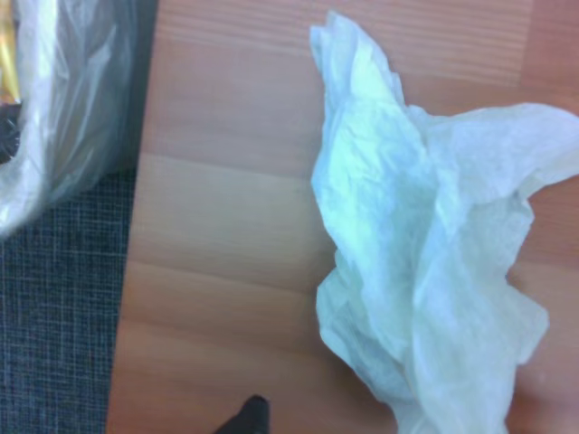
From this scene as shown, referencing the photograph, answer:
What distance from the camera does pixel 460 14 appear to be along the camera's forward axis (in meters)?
0.240

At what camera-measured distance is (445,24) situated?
0.241m

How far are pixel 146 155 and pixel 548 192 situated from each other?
0.620ft

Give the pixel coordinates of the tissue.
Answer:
[425, 271]

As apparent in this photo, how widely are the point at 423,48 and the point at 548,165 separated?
0.245 feet

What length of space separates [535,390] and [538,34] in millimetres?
163

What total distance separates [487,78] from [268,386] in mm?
178

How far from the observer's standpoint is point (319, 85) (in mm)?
252

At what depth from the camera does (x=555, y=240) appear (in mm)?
250

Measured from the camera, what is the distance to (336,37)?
0.244m

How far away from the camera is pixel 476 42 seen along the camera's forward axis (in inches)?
9.47

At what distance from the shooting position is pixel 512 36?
9.39 inches

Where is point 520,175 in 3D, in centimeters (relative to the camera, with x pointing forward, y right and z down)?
(23.3, 9.5, -1.8)

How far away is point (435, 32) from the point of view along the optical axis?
0.793ft

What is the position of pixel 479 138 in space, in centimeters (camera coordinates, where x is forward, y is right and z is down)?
(23.4, 7.8, -3.4)
